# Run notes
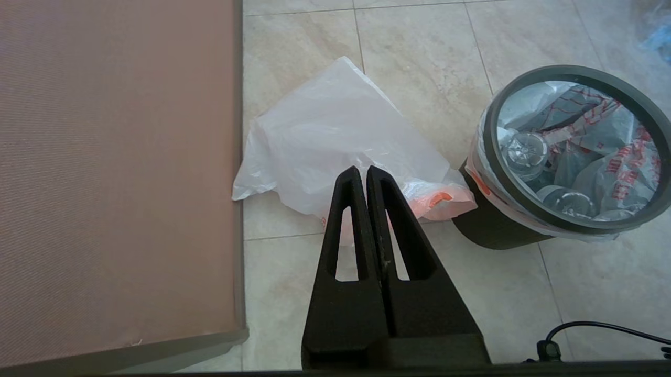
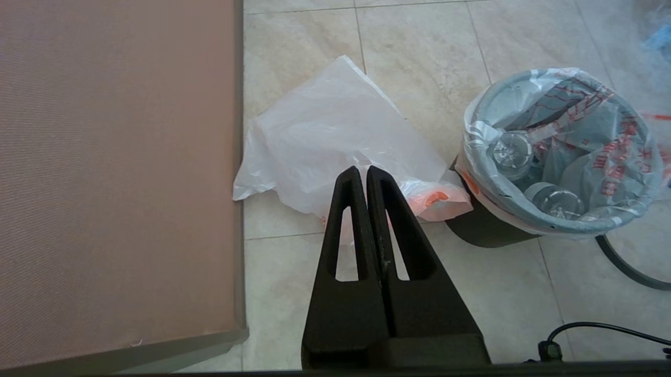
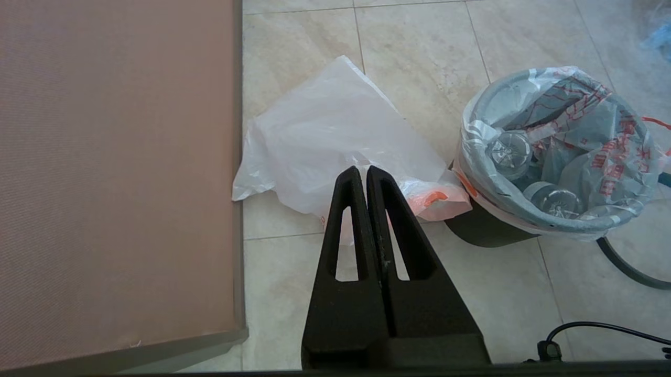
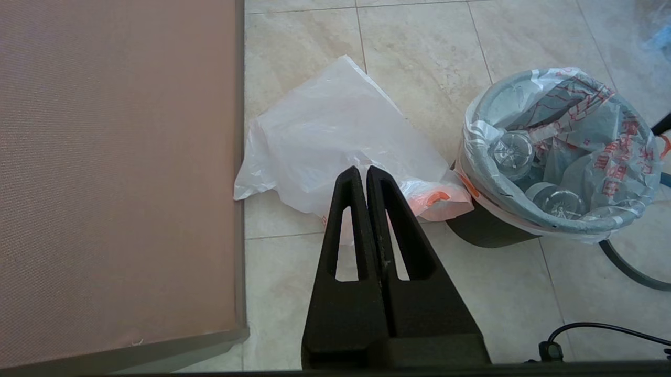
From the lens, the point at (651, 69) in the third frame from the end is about 84.6 centimeters away.
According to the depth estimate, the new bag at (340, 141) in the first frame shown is 52.3 centimeters from the camera.
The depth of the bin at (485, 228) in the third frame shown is 56.9 centimeters.
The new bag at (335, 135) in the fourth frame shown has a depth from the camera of 53.0 centimeters.
